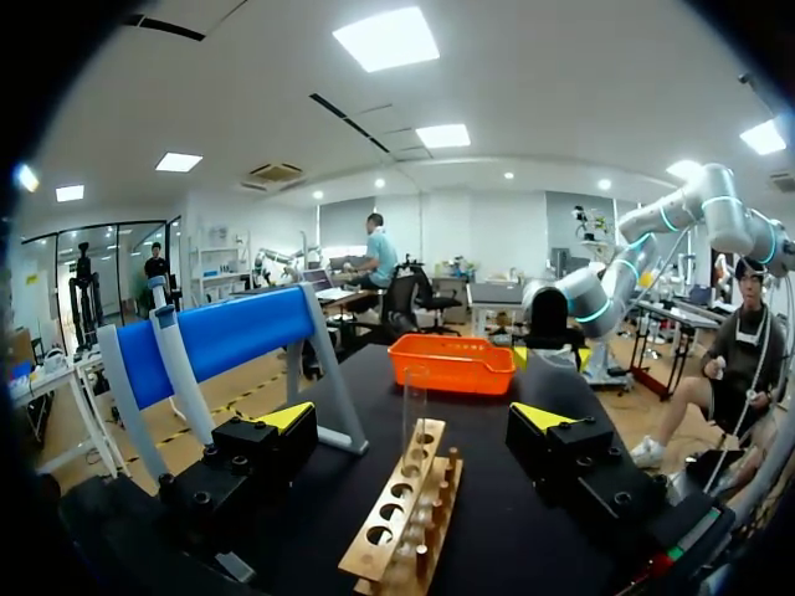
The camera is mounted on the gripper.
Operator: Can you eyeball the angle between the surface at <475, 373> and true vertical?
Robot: 9°.
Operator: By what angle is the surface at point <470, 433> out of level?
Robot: 0°.
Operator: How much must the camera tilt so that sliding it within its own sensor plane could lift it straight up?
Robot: 9°.
